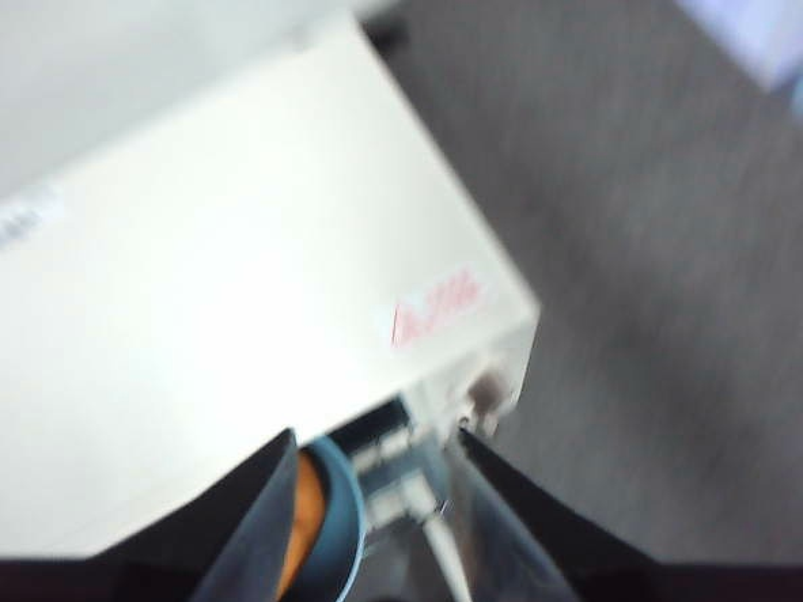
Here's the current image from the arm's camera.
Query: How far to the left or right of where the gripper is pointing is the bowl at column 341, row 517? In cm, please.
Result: left by 2.1
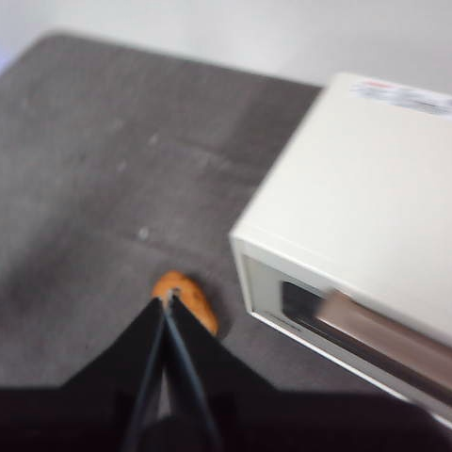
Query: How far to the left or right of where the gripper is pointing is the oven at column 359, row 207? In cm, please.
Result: right by 14.4
